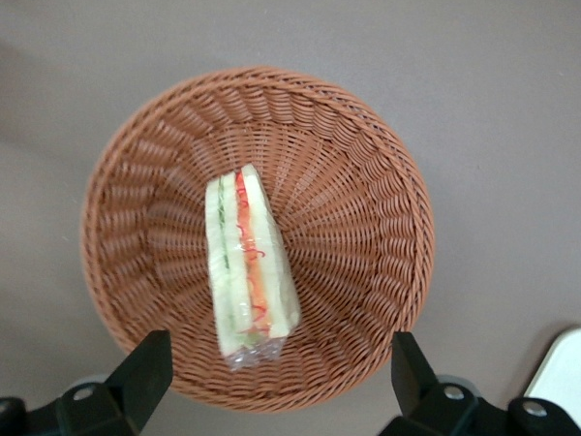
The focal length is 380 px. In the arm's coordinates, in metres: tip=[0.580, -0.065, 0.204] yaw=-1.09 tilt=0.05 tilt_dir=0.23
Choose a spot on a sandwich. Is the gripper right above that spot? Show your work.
Sandwich: at (247, 265)
Where the gripper would land: (296, 248)
Gap right in the image ~ -0.032 m
Gap up in the image ~ 0.005 m, ignoring height (the point only appears below the landing spot because of the viewpoint)
Image right, in the arm's axes = (cos(yaw), sin(yaw)) = (cos(-1.09), sin(-1.09)) = (0.462, -0.887)
Image up, in the arm's axes = (-sin(yaw), cos(yaw)) = (0.887, 0.462)
Move = gap right * image right + gap up * image up = -0.032 * (0.462, -0.887) + 0.005 * (0.887, 0.462) = (-0.010, 0.031) m
Target = tip + move = (0.580, -0.065) + (-0.010, 0.031) = (0.570, -0.034) m
Length of the move = sqrt((-0.010)**2 + 0.031**2) = 0.033 m
Lined up (within 0.02 m)? 0.033 >= 0.02, so no
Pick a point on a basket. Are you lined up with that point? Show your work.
Basket: at (368, 174)
Where the gripper would land: (296, 248)
Gap right in the image ~ 0.066 m
Gap up in the image ~ 0.068 m
Image right, in the arm's axes = (cos(yaw), sin(yaw)) = (cos(-1.09), sin(-1.09)) = (0.462, -0.887)
Image up, in the arm's axes = (-sin(yaw), cos(yaw)) = (0.887, 0.462)
Move = gap right * image right + gap up * image up = 0.066 * (0.462, -0.887) + 0.068 * (0.887, 0.462) = (0.091, -0.027) m
Target = tip + move = (0.580, -0.065) + (0.091, -0.027) = (0.671, -0.092) m
Length of the move = sqrt(0.091**2 + (-0.027)**2) = 0.095 m
Lined up (within 0.02 m)? 0.095 >= 0.02, so no
